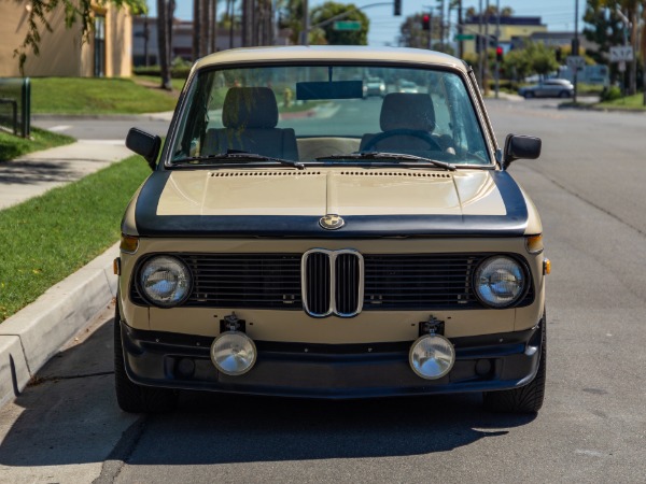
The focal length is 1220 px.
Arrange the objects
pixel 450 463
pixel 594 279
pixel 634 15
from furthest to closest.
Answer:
pixel 634 15 > pixel 594 279 > pixel 450 463

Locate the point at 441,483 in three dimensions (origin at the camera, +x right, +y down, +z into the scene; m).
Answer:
(0.48, 0.97, 4.90)

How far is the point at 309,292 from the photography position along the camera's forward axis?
533 centimetres

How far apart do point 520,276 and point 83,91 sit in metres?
36.2

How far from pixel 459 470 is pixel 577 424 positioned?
3.13 ft

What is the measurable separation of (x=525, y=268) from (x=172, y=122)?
2.21 m

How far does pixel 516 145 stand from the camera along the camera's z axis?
6637 millimetres

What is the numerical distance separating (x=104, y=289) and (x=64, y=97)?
30.8m

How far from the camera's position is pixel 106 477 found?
5020 mm

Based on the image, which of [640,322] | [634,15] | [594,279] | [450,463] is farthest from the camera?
[634,15]

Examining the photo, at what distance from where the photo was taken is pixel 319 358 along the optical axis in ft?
17.5

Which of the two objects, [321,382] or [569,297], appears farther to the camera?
[569,297]

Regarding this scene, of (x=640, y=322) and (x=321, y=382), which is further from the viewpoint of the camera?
(x=640, y=322)

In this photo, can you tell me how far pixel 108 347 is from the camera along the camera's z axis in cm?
754

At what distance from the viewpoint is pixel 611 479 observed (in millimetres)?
4965

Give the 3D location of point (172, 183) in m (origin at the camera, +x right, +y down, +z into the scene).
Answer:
(-0.74, -0.29, 6.04)

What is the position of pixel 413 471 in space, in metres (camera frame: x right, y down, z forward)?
(0.38, 0.95, 5.04)

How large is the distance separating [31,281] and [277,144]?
2.31 m

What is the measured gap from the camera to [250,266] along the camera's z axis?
17.8 ft

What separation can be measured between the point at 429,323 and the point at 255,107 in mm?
2123

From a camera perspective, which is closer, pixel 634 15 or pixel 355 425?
pixel 355 425

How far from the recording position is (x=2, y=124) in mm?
21625

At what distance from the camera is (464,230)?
5.33 m
